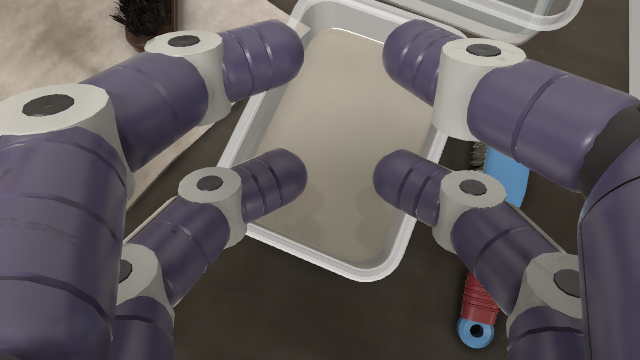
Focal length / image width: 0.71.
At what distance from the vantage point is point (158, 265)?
0.493ft

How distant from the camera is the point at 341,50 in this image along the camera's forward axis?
340 millimetres

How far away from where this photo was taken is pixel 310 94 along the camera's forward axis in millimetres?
332

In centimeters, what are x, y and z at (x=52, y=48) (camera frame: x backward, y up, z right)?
(-37.4, 10.8, -21.9)

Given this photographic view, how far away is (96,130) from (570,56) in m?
0.36

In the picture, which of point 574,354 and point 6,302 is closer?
point 6,302

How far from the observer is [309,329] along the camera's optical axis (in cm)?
31.7

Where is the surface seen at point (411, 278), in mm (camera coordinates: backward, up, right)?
(-323, -69, 64)

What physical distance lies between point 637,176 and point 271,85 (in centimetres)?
12.2

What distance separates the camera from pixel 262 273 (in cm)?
32.7

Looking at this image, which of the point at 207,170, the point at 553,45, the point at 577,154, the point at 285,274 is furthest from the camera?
the point at 553,45

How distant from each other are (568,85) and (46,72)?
0.38 metres

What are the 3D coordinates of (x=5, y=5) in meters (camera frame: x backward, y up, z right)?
(-0.386, 0.147, -0.265)

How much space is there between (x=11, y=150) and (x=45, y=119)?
15mm

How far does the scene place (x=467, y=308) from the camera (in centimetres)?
30.3

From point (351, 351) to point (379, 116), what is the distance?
0.16 meters

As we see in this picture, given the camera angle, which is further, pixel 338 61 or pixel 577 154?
pixel 338 61

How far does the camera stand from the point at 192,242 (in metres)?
0.17

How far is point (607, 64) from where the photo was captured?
356 mm

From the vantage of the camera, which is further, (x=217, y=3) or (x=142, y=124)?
(x=217, y=3)

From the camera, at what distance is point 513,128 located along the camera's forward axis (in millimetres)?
127

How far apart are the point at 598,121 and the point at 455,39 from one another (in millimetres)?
59

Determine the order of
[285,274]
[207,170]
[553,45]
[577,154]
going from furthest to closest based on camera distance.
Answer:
[553,45] → [285,274] → [207,170] → [577,154]
